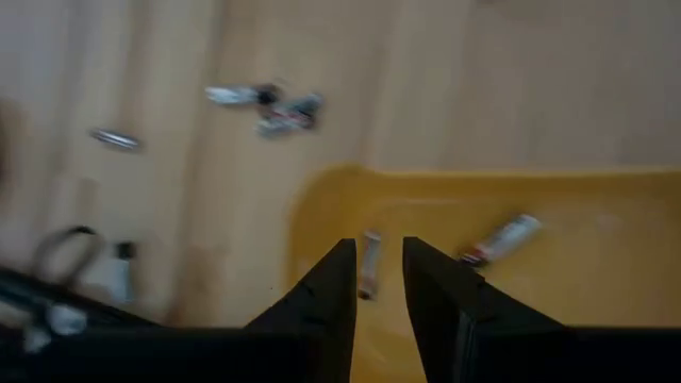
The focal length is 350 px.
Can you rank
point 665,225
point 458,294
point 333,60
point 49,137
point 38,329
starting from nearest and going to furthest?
point 458,294
point 665,225
point 333,60
point 38,329
point 49,137

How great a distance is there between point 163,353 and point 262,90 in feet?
0.767

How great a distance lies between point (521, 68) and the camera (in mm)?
204

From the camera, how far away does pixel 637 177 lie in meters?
0.186

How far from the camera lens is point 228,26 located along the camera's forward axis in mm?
262

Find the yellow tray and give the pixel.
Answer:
(596,318)

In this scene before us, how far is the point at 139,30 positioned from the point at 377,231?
0.259m

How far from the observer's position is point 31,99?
32.2 centimetres

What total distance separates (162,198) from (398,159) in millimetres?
192

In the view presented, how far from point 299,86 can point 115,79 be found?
0.173 m

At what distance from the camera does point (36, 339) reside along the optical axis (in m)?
0.281

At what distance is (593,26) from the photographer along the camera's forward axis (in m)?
0.194

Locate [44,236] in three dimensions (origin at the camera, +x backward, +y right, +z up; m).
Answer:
(-0.316, -0.277, -0.039)

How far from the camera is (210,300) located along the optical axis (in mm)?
264

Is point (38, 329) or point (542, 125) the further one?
point (38, 329)

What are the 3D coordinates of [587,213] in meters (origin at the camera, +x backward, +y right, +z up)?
(-0.192, 0.138, -0.010)

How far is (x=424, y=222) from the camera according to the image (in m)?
0.218

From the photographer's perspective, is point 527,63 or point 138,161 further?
point 138,161
